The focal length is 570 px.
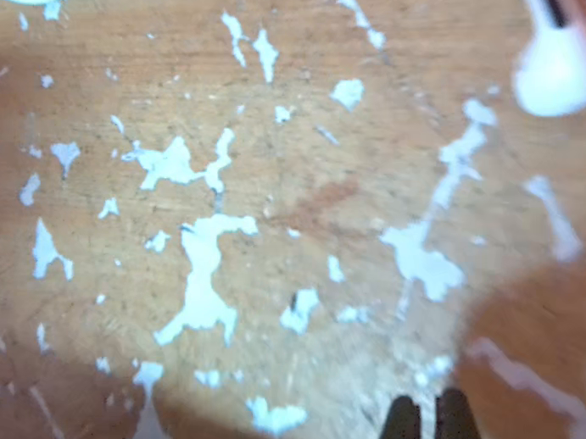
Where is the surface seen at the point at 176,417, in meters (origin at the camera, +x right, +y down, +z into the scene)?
(-0.024, 0.040, 0.151)

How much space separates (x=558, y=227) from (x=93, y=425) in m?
0.123

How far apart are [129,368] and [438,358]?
79 mm

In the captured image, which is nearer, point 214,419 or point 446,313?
point 446,313

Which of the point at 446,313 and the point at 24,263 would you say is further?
the point at 24,263

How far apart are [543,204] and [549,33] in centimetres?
3.1

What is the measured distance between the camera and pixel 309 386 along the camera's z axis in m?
0.130

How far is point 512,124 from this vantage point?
9.8 centimetres

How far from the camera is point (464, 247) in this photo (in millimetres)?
107

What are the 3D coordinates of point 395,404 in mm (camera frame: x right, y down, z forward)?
(17, 26, 93)

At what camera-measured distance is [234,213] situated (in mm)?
135

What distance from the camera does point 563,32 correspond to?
3.10 inches

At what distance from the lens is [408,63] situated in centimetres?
10.8

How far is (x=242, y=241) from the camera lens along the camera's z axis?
135 mm

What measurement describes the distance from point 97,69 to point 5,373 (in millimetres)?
80

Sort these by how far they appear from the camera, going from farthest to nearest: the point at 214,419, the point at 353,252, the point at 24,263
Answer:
the point at 24,263 → the point at 214,419 → the point at 353,252

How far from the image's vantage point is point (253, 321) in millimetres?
136

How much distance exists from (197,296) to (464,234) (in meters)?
0.065

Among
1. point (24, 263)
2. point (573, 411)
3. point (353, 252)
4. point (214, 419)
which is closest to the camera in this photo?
point (573, 411)

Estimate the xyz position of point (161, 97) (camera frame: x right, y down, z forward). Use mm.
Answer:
(-30, -28, 143)

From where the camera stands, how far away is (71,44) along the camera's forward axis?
157mm

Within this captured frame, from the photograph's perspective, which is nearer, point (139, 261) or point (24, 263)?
point (139, 261)

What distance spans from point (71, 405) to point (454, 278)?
4.18 inches
